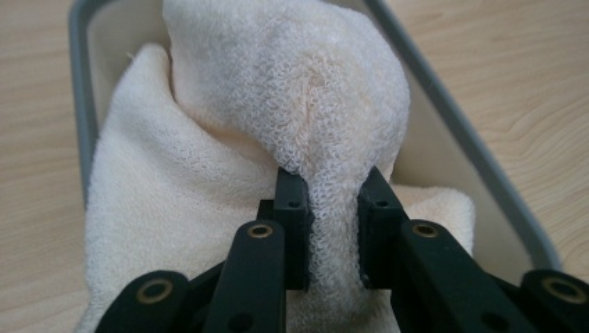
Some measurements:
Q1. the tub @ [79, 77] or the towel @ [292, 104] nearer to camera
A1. towel

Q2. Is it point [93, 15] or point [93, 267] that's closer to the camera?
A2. point [93, 267]

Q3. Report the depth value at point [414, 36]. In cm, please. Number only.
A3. 32.9

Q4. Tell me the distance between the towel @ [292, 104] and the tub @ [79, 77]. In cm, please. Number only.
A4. 12.5

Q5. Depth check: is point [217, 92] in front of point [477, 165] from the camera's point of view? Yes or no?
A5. yes

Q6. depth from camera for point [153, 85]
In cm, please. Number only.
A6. 16.1

